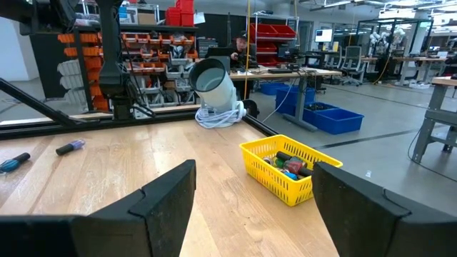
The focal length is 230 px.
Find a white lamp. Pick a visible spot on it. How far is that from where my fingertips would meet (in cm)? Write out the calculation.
Where the fingertips would meet: at (252, 169), depth: about 10.9 cm
White lamp: at (221, 111), depth: about 70.0 cm
Ahead = object depth - fingertip depth = 70.0 - 10.9 = 59.1 cm
Right of the fingertips: about -3.5 cm
Down from the fingertips: about -7.2 cm
Distance = sqrt(ahead^2 + right^2 + down^2) = sqrt(59.1^2 + (-3.5)^2 + (-7.2)^2) = 59.6 cm
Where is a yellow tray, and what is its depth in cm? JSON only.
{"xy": [293, 190], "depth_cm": 34.1}
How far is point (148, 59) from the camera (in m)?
2.16
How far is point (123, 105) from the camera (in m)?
0.69
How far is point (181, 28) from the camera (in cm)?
208.7
